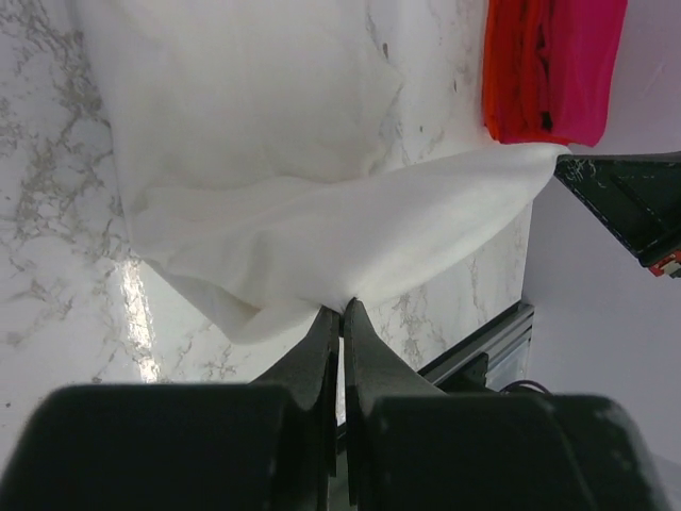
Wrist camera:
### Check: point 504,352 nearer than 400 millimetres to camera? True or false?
False

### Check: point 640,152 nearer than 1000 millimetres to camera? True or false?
True

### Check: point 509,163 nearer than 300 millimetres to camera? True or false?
True

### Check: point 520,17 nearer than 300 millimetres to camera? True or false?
False

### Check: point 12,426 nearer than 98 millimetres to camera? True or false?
False

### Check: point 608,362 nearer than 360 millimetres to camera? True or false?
False

